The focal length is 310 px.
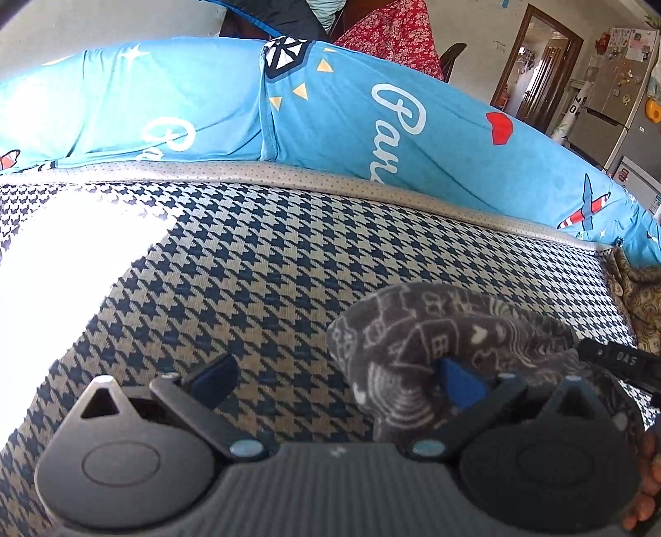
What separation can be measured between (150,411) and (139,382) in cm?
12.6

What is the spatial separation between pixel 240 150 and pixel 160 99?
0.132m

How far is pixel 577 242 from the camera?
488 millimetres

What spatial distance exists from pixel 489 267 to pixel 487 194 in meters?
0.154

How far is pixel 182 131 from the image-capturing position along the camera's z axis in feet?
1.025

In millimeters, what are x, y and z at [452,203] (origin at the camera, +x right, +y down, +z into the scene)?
(164, -117, 409)

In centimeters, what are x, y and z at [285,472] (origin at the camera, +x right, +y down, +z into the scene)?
(-1.0, 3.7, 5.2)

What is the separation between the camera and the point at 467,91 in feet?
9.435

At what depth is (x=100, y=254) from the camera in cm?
22.3

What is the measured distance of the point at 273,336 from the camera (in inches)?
8.74

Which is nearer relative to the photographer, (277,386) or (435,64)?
(277,386)

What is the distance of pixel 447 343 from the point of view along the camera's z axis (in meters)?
0.125

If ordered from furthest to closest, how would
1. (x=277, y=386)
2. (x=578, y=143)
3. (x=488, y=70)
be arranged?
(x=488, y=70) → (x=578, y=143) → (x=277, y=386)

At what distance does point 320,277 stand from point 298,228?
0.067m

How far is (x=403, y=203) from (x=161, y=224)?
0.288 m

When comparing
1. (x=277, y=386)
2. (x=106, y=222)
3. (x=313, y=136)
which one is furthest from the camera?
(x=313, y=136)

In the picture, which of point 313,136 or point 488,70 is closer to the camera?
point 313,136

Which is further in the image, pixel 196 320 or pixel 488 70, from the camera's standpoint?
pixel 488 70

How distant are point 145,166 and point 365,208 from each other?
27.9 centimetres

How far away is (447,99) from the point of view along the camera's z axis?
0.352m

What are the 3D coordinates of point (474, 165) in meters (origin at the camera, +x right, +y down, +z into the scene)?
(0.203, -0.178, 0.402)

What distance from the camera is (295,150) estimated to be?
0.352 meters

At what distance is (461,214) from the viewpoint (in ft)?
1.329
